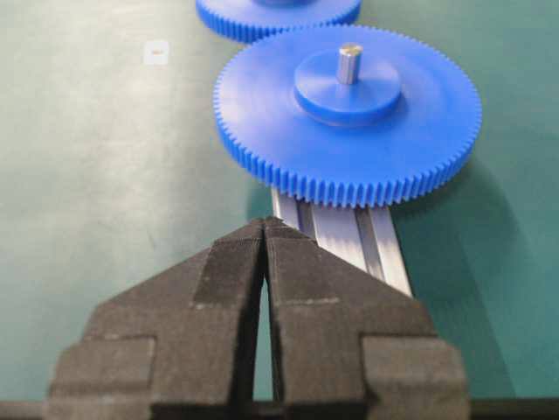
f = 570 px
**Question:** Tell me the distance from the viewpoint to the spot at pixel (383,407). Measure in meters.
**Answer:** around 0.078 m

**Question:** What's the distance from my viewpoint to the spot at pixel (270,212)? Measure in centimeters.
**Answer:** around 34.0 cm

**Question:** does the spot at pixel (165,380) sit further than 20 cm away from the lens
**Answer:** nope

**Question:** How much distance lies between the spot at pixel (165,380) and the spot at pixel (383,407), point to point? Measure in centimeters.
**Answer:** around 3.0 cm

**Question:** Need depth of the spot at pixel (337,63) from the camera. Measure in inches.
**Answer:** around 13.0 in

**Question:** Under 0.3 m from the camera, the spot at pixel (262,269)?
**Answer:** yep

